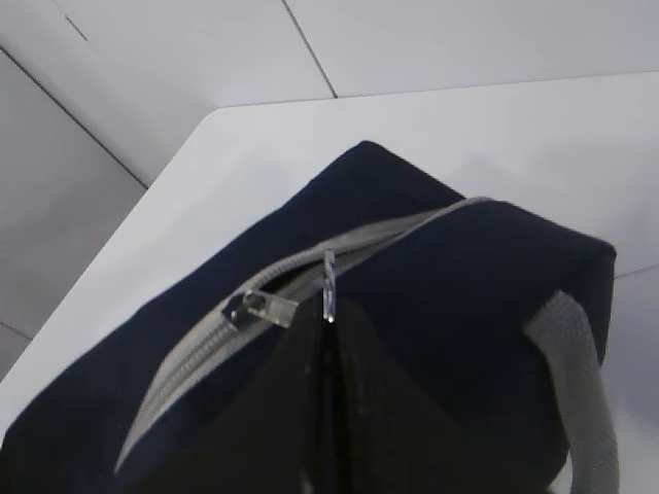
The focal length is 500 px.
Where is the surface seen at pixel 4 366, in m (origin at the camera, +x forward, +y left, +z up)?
(1.073, 0.689, -0.292)

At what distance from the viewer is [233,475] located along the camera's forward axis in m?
0.058

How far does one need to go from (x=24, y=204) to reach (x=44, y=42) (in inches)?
13.59

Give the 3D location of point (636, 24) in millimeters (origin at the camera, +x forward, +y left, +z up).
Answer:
(438, -263, 176)

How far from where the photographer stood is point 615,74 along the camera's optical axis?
479mm

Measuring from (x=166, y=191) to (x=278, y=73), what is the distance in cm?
23.4

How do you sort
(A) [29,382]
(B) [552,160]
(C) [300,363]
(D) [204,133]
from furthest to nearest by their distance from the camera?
(D) [204,133] > (A) [29,382] > (B) [552,160] > (C) [300,363]

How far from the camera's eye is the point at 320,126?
0.651 m

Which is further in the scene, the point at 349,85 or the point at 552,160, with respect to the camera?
the point at 349,85

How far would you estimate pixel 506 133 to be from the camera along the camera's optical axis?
0.494 meters

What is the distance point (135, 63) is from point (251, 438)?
84.5 cm

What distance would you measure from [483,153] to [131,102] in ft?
2.218

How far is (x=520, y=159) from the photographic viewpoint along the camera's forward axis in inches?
18.31

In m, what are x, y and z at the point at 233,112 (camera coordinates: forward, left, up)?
(0.785, 0.153, 0.179)

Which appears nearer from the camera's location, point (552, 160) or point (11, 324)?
point (552, 160)

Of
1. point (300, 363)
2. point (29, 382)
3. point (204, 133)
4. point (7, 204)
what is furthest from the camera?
point (7, 204)

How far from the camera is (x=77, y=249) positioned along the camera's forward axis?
1.139 metres

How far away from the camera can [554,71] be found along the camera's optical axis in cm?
50.2

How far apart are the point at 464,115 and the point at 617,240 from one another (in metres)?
0.217

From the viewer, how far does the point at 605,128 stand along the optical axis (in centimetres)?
44.3

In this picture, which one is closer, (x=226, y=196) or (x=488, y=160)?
(x=488, y=160)

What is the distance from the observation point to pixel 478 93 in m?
0.548

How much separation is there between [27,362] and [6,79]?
0.604 m
